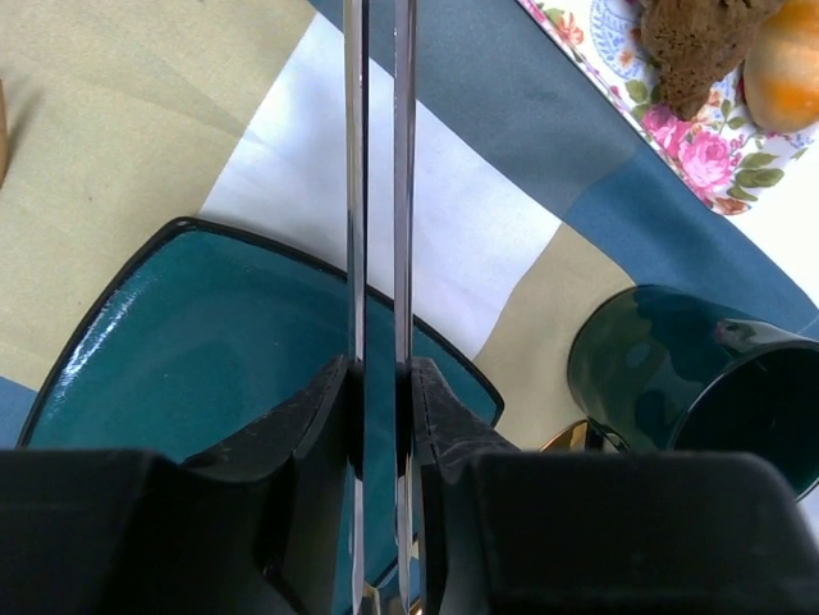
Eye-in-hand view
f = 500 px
Q: Would lining up on the floral tray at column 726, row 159 mean heading right? Return a boolean.
A: True
Q: The dark brown pastry at column 698, row 39 sits on which side of the fingers, left or right?
A: Right
Q: Advance the TCP 10 inches along its approach direction: would it remain short of the dark brown pastry at column 698, row 39? Return a boolean.
A: False
